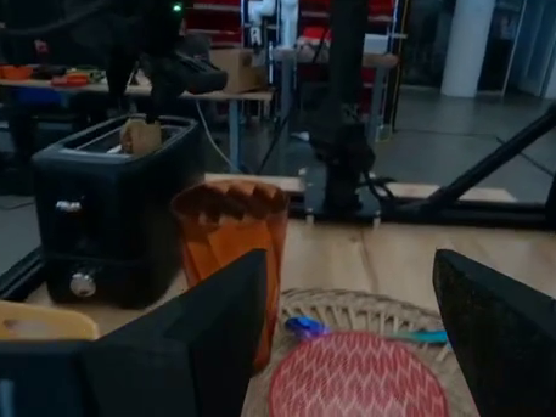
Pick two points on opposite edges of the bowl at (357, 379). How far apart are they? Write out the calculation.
Physical span ≈ 11.7 cm
Opposite edges: (273, 373), (434, 373)
Span in pixels = 434 - 273 = 161 px
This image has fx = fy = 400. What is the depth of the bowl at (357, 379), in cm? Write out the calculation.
Distance = focal length × physical span / span in pixels = 400 × 11.7 / 161 = 29.1 cm
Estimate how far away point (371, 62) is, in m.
2.325
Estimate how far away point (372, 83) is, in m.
2.703
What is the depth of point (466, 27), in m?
5.465
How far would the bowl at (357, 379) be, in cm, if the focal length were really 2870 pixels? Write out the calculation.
Distance = focal length × physical span / span in pixels = 2870 × 11.7 / 161 = 208.6 cm
